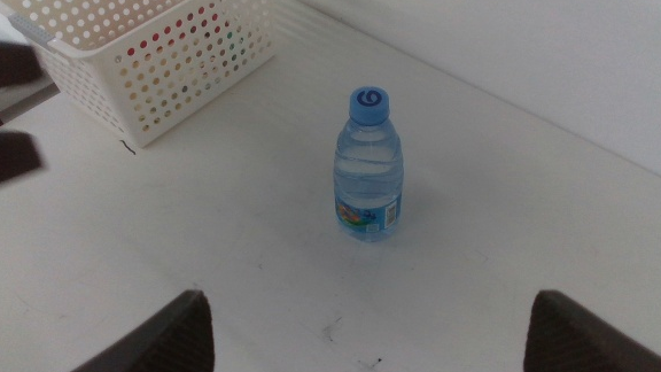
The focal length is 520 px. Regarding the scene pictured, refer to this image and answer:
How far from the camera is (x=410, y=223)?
0.540 m

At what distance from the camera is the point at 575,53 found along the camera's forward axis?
1.837ft

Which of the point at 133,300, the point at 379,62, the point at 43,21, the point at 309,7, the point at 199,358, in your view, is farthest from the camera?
the point at 309,7

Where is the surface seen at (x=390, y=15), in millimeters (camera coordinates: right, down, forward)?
(83, -235, 719)

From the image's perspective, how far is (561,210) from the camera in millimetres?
549

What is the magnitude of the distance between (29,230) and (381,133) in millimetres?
392

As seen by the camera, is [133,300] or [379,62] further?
[379,62]

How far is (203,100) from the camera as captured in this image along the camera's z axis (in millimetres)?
655

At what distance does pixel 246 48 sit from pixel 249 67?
0.106ft

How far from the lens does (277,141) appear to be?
24.50 inches

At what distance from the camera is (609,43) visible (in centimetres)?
52.6

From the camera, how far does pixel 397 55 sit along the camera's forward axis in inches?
28.46

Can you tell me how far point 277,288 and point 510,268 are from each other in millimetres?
227

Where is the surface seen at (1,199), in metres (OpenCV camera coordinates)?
(-0.362, 0.015, 0.583)

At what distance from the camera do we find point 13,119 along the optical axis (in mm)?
664

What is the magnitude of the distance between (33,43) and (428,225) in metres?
0.451

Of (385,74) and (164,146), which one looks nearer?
(164,146)

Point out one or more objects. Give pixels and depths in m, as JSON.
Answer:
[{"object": "dustbin", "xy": [147, 55], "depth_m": 0.545}, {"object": "bottle", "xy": [368, 168], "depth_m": 0.440}]
